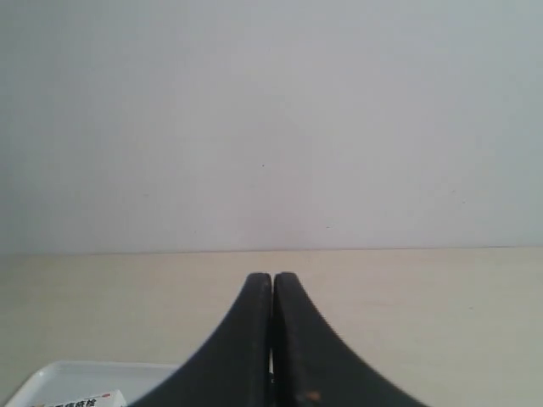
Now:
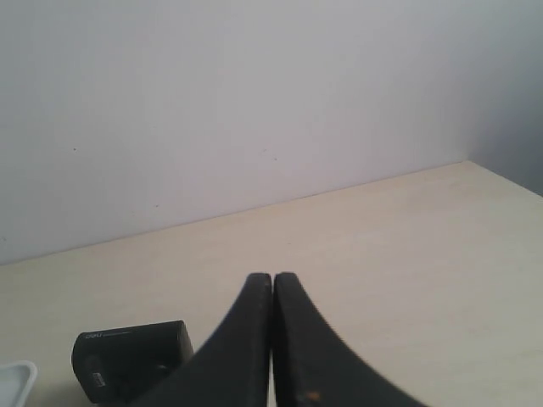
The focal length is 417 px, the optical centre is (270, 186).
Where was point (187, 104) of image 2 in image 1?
[381, 137]
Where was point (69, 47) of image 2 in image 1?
[280, 76]
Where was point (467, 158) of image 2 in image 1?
out of view
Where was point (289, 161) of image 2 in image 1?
[483, 207]
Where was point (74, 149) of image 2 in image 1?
[267, 166]
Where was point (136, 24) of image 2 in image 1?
[346, 56]
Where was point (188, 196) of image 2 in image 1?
[364, 223]
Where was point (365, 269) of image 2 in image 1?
out of view
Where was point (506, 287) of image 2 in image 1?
out of view
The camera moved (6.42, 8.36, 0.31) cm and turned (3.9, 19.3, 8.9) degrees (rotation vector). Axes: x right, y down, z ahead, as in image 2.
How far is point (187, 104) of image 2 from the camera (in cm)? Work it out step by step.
Same point in image 1: (381, 137)
Lens distortion: small
Corrected for the turn = (381, 137) rotated by (-3.9, -19.3, -8.9) degrees = (232, 161)
Disparity in y = 161 − 104 = 57 px
Pixels from centre = 161 − 186 = -25 px
Depth = (focal length × move down − pixels from centre × move ahead) / disparity = (417 × 8.36 − (-25) × 0.31) / 57 = (3486.12 − (-7.75)) / 57 = 3493.87 / 57 = 61.3 cm
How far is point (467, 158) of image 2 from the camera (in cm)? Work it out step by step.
Same point in image 1: out of view, so can't triangulate
Depth by eye ≈ 72.3 cm
